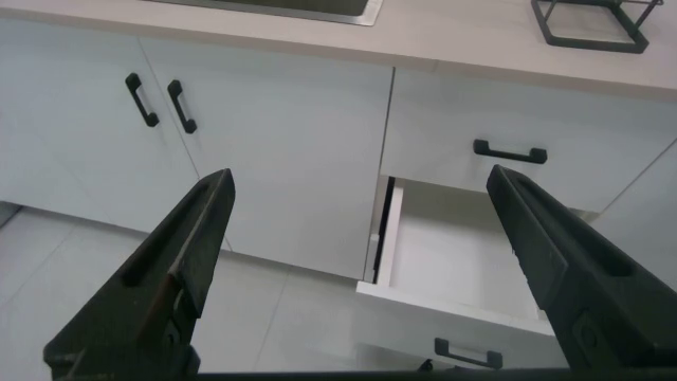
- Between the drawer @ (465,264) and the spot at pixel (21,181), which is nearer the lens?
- The drawer @ (465,264) is closer to the camera.
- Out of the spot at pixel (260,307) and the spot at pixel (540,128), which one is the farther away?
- My answer is the spot at pixel (260,307).
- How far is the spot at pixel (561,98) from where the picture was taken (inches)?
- 17.1 inches, roughly.
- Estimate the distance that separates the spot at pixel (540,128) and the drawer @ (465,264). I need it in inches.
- Roughly 13.1 inches in a straight line.
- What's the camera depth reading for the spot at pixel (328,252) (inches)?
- That's 34.3 inches.
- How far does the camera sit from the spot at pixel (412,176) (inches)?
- Roughly 23.8 inches from the viewpoint.
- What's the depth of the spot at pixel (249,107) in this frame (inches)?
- Close to 22.3 inches.
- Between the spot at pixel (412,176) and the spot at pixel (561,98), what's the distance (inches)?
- Approximately 9.7 inches.
